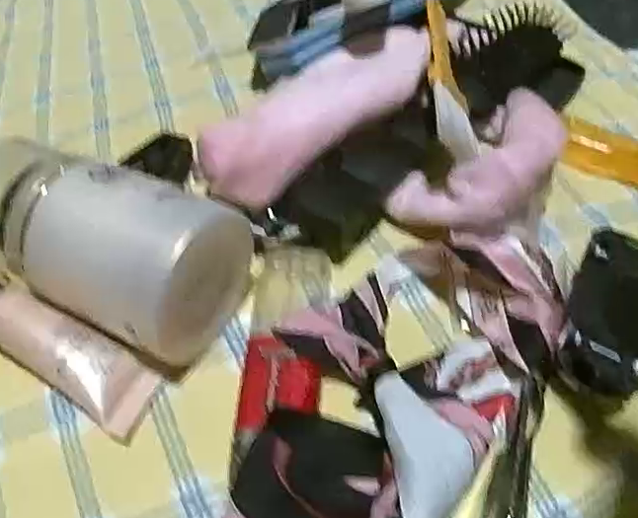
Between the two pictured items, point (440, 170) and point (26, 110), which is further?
point (26, 110)

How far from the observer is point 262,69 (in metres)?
0.26

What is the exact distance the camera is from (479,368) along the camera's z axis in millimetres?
170

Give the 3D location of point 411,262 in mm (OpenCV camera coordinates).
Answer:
(31, 1, 206)

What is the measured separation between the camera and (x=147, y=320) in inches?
6.14

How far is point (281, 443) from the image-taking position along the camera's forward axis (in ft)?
0.47

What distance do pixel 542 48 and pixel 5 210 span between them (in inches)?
9.84

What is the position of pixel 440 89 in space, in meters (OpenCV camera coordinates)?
(0.041, -0.062, 0.211)

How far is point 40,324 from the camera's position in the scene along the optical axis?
0.567ft

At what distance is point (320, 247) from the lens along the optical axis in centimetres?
20.3

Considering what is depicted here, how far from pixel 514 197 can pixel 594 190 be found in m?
0.07

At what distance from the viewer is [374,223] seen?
0.698 ft

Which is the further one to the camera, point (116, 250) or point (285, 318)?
point (285, 318)

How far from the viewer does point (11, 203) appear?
0.18 meters

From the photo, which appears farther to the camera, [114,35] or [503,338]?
[114,35]

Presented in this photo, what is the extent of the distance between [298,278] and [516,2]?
273 millimetres

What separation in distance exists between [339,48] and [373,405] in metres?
0.17
